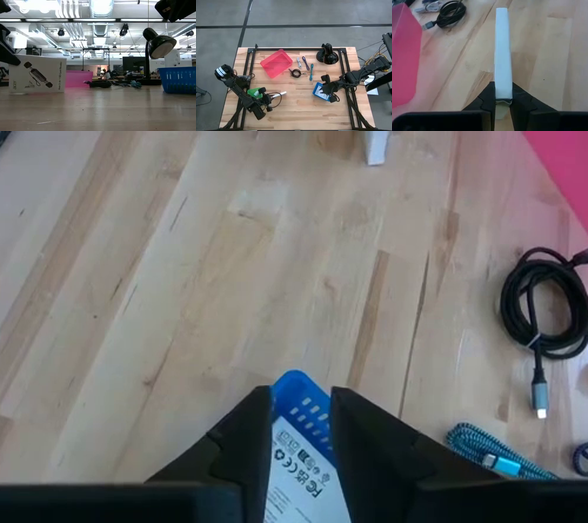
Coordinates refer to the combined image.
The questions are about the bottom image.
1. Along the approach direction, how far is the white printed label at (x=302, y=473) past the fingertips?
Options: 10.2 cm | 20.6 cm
10.2 cm
